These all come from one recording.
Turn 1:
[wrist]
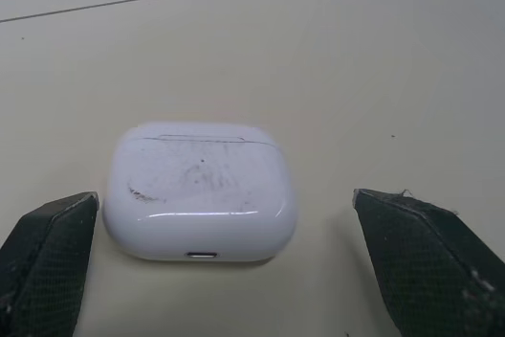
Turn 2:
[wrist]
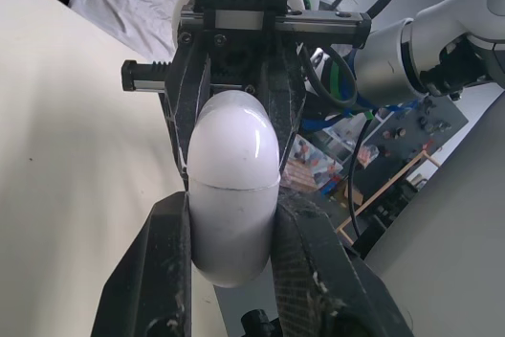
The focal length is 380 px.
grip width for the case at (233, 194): 20 mm
